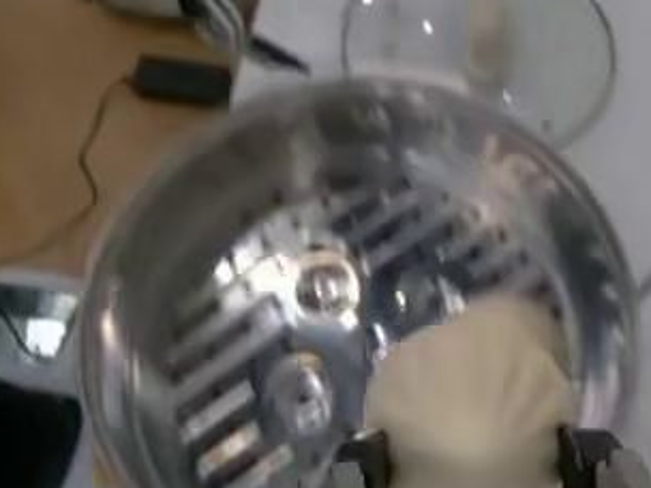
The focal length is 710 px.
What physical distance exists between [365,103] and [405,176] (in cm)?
6.3

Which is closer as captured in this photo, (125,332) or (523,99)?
(125,332)

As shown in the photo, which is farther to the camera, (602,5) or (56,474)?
(56,474)

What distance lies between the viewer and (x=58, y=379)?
3.775 feet

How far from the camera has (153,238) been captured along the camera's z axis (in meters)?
0.448

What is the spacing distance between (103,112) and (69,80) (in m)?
0.130

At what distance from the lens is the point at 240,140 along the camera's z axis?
455 mm

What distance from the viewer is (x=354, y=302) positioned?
0.456 m

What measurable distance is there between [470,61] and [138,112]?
115.2 cm

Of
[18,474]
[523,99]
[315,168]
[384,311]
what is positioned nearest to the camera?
[384,311]

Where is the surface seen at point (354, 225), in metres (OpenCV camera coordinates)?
(0.021, -0.012, 0.483)

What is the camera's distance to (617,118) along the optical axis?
0.673 meters

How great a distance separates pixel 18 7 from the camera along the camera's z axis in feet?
6.114

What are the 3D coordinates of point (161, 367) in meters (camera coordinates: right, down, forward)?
(-0.097, 0.075, 0.444)

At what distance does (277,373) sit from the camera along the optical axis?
1.439 ft

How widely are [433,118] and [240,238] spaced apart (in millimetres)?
149

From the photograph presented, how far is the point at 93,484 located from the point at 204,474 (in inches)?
29.32

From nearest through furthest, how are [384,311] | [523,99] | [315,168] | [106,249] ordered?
[106,249], [384,311], [315,168], [523,99]

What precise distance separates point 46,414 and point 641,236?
2.874 feet

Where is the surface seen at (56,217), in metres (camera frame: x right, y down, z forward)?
(-0.548, -0.052, 1.579)

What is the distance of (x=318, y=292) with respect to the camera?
462 mm

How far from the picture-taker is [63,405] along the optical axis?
1.121 m
